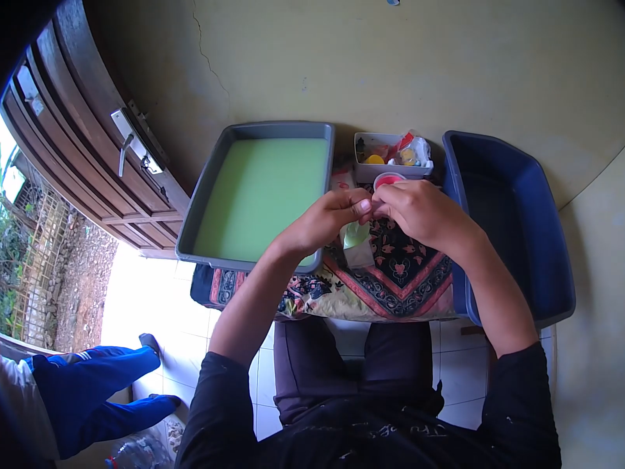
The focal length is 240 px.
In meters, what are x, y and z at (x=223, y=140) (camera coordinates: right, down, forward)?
(-0.240, -0.247, 0.568)

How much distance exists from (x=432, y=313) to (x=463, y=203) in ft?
0.823

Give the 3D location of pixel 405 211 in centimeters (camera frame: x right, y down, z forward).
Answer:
(9.9, -2.5, 24.2)

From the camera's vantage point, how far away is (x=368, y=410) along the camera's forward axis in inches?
13.15

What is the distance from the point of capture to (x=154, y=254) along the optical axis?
48.93 inches

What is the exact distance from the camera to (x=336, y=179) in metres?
0.609

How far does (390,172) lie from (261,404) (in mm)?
1122

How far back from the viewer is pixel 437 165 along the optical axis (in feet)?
1.962

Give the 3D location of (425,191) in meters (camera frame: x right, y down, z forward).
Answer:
(0.120, -0.047, 0.234)

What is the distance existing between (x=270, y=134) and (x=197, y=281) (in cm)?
41.4

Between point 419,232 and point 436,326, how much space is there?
1.060 metres

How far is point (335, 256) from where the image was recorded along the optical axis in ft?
1.740

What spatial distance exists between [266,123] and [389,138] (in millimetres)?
332

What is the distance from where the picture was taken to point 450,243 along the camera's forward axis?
0.771ft

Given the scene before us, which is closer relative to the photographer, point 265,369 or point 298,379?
point 298,379

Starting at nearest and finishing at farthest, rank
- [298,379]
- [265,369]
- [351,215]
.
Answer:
[351,215] → [298,379] → [265,369]

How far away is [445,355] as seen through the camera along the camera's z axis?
98.1 centimetres

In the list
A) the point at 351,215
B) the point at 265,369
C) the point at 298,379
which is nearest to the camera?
the point at 351,215

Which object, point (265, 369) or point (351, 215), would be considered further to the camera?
point (265, 369)

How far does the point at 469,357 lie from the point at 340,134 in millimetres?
1299

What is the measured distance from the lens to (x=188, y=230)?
0.466m

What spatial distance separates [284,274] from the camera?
1.059 ft
